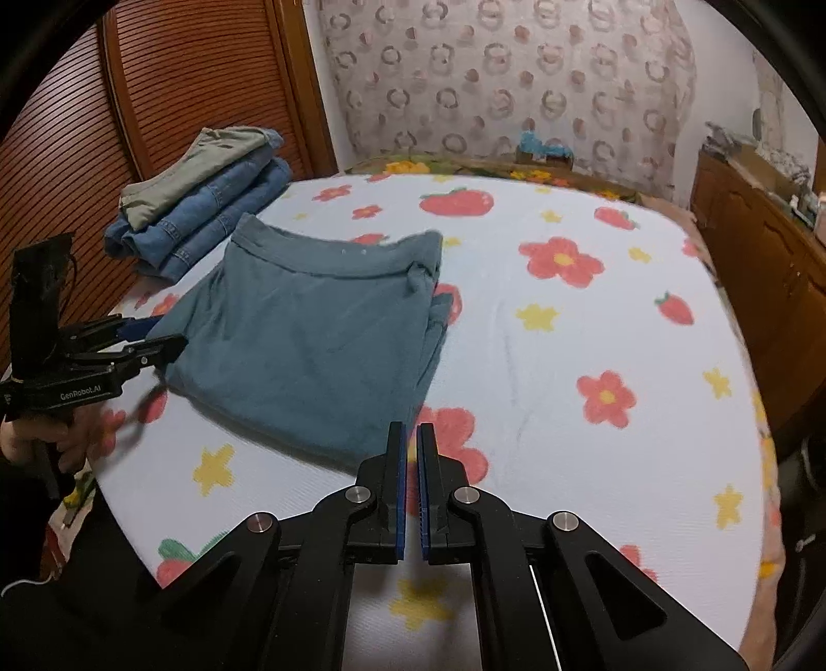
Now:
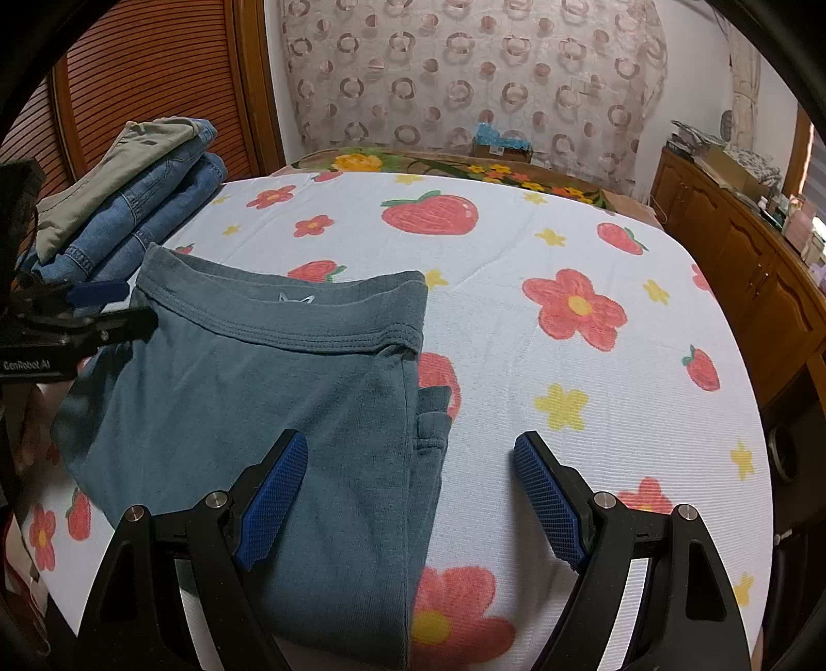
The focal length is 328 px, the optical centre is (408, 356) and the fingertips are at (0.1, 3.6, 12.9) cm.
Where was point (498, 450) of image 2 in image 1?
[485, 338]
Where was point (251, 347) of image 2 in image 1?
[320, 277]
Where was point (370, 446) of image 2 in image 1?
[397, 321]
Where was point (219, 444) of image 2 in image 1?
[294, 327]
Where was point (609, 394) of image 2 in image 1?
[578, 313]
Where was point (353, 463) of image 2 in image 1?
[385, 332]
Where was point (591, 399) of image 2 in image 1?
[562, 315]
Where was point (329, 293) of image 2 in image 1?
[377, 248]
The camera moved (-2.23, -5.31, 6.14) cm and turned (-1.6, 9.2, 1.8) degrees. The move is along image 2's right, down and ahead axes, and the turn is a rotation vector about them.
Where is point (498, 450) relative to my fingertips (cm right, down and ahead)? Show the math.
Same point in image 1: (485, 338)
Lens distortion: small
Corrected for the turn = (485, 338) rotated by (1.6, -9.2, -1.8) degrees = (430, 328)
Disparity in y = 328 - 450 = -122 px
Pixels from centre = 328 - 356 = -28 px
Depth = (focal length × move down - pixels from centre × move ahead) / disparity = (328 × (-5.31) - (-28) × 6.14) / (-122) = (-1741.68 - (-171.92)) / (-122) = -1569.76 / (-122) = 12.9 cm
Right of the camera ≈ 3.8 cm
Down from the camera ≈ 3.9 cm
From the fingertips = (right, down, depth) - fingertips = (3.8, 3.9, 12.9) - (0.1, 3.6, 12.9) = (3.7, 0.3, 0.0) cm
Between the fingers? maybe
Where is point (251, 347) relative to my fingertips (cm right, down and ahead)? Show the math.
Same point in image 1: (320, 277)
Lens distortion: small
Corrected for the turn = (320, 277) rotated by (1.6, -9.2, -1.8) degrees = (257, 266)
Disparity in y = 266 - 347 = -81 px
Pixels from centre = 266 - 356 = -90 px
Depth = (focal length × move down - pixels from centre × move ahead) / disparity = (328 × (-5.31) - (-90) × 6.14) / (-81) = (-1741.68 - (-552.6)) / (-81) = -1189.08 / (-81) = 14.7 cm
Right of the camera ≈ -7.7 cm
Down from the camera ≈ -0.5 cm
From the fingertips = (right, down, depth) - fingertips = (-7.7, -0.5, 14.7) - (0.1, 3.6, 12.9) = (-7.8, -4.1, 1.8) cm
Between the fingers? no
